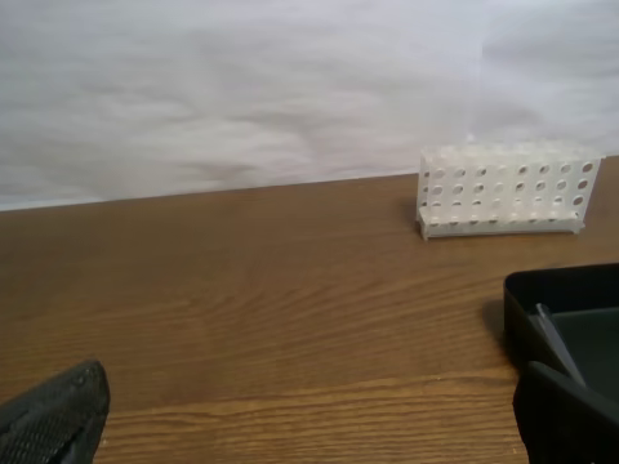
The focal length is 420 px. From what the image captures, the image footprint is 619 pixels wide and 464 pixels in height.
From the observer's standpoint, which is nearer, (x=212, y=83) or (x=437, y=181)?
(x=437, y=181)

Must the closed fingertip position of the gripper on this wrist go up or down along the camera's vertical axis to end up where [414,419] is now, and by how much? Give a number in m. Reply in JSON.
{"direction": "down", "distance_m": 0.090}

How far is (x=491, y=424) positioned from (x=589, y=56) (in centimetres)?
55.9

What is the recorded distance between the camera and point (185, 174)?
0.62 metres

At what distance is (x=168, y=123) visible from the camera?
22.91 inches

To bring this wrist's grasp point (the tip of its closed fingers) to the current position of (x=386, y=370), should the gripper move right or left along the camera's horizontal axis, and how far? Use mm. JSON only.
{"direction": "right", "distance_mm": 58}

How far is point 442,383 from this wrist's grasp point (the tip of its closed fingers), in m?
0.24

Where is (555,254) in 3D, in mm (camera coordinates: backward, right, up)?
(-437, 258, -24)

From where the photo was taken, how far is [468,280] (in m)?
0.41

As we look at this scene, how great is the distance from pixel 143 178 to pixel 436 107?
0.44 m

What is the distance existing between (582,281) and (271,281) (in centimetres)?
27.9

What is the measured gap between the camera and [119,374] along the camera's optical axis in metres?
0.33

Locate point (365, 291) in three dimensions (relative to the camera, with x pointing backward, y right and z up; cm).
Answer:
(-40.3, 5.4, -5.8)

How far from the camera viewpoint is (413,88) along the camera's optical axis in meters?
0.59

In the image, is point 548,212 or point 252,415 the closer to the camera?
point 252,415

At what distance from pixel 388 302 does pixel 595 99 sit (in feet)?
1.62

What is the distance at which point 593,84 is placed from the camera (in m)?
0.60

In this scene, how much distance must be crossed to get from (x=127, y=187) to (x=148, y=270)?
21.9 cm

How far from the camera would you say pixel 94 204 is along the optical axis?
62.7cm

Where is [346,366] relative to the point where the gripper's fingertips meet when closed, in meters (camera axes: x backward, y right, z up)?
(-0.226, 0.029, -0.068)

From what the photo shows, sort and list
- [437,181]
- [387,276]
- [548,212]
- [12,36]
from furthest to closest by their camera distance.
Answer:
1. [12,36]
2. [548,212]
3. [437,181]
4. [387,276]

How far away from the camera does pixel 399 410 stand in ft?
0.94

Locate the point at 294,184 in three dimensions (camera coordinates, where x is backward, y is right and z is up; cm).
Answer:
(-63.9, -2.2, 7.2)

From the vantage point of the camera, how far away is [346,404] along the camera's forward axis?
0.29 metres

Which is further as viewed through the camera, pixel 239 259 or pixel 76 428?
pixel 239 259

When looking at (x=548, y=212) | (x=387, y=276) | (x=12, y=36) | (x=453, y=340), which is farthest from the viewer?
(x=12, y=36)

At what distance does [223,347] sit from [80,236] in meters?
0.31
